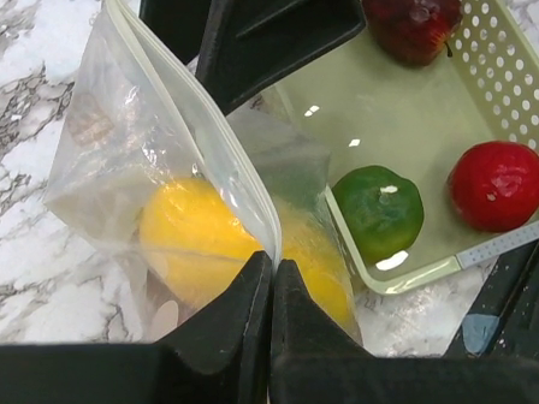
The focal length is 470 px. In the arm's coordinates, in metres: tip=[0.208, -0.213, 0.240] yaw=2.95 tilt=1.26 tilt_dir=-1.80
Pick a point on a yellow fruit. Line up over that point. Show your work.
Yellow fruit: pixel (196, 245)
Spot straight below the gripper: (254, 348)
Error right in the picture: about -0.027 m
Error up in the picture: about 0.017 m
Picture right, in the arm's axes = (cos(yaw), sin(yaw)) = (cos(2.95), sin(2.95)) = (-0.982, 0.190)
Picture up, in the arm's axes = (-sin(yaw), cos(yaw)) = (-0.190, -0.982)
Move = error right * picture right + error up * picture up = -0.027 * (-0.982, 0.190) + 0.017 * (-0.190, -0.982) = (0.023, -0.022) m
Goal = tip + move = (0.208, -0.213) + (0.023, -0.022) = (0.231, -0.235) m
Length of the move = sqrt(0.023^2 + (-0.022)^2) = 0.032 m
Lined up before moving (within 0.02 m)? 0.032 >= 0.02, so no
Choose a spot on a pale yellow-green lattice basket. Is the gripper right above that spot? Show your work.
Pale yellow-green lattice basket: pixel (378, 111)
Spot straight below the gripper: (254, 348)
Error right in the picture: about 0.108 m
Error up in the picture: about 0.210 m
Picture right, in the arm's axes = (cos(yaw), sin(yaw)) = (cos(2.95), sin(2.95)) = (-0.982, 0.190)
Picture up, in the arm's axes = (-sin(yaw), cos(yaw)) = (-0.190, -0.982)
Move = error right * picture right + error up * picture up = 0.108 * (-0.982, 0.190) + 0.210 * (-0.190, -0.982) = (-0.146, -0.186) m
Goal = tip + move = (0.208, -0.213) + (-0.146, -0.186) = (0.062, -0.399) m
Length of the move = sqrt((-0.146)^2 + (-0.186)^2) = 0.236 m
Lined up (within 0.02 m)? 0.236 >= 0.02, so no
